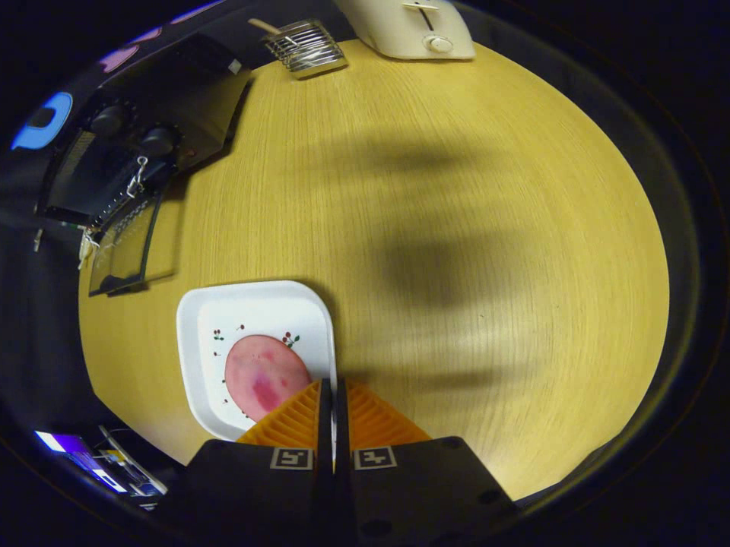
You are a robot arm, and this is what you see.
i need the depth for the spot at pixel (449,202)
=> 147 millimeters.
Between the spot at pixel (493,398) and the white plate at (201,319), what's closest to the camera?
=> The spot at pixel (493,398).
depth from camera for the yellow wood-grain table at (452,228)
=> 146 millimeters.
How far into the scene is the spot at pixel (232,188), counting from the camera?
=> 195 millimeters.
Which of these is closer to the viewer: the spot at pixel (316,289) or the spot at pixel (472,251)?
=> The spot at pixel (472,251).
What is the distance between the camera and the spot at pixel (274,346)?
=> 166 millimeters.
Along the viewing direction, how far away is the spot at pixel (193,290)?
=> 176 millimeters.
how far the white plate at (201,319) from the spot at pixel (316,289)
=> 121 millimeters.
